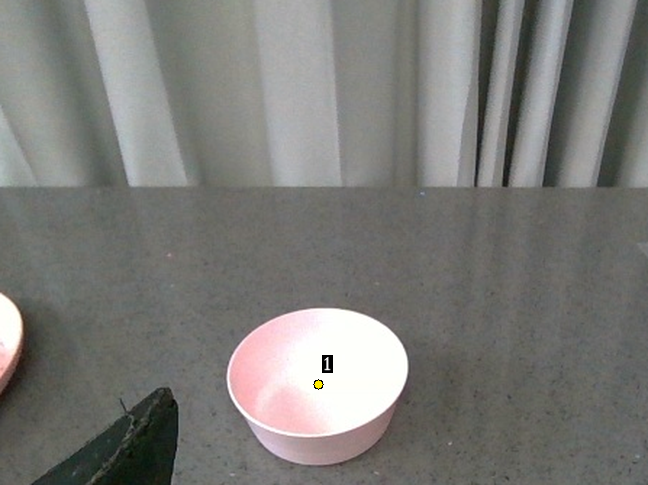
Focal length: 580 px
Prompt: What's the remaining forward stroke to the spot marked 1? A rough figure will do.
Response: 26 centimetres

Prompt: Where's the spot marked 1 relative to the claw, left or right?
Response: left

